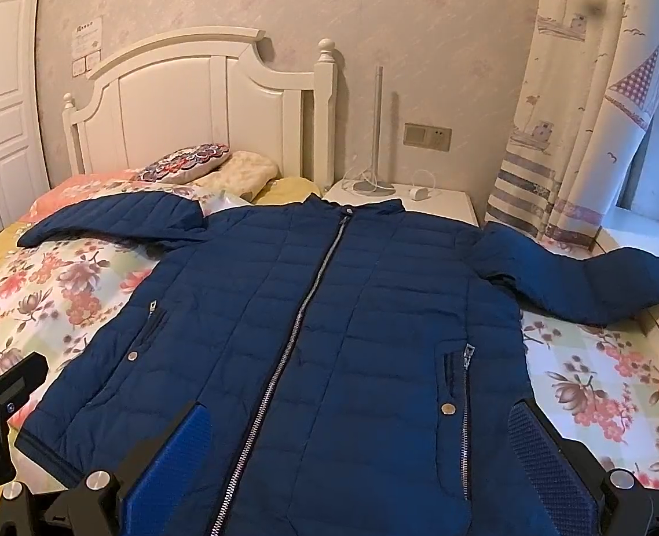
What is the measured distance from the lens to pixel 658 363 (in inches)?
12.68

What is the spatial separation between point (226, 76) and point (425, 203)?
971 mm

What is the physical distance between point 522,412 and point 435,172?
1350 millimetres

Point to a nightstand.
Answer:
(404, 197)

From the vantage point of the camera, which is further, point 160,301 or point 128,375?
point 160,301

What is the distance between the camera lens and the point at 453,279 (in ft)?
1.507

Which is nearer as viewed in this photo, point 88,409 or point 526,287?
point 88,409

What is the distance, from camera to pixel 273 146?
1.415 metres

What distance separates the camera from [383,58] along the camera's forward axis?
45.78 inches

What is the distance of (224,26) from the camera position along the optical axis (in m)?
1.219

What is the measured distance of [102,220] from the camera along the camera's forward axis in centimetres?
58.6

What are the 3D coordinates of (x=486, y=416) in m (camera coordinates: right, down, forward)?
(0.140, 0.132, 0.278)

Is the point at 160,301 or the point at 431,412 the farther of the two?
the point at 160,301

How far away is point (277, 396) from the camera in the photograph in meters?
0.308

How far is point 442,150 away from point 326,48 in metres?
0.590

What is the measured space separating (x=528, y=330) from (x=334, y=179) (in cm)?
116.2

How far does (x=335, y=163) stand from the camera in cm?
141.8

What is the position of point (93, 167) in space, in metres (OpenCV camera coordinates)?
(-1.404, -0.629, 1.726)
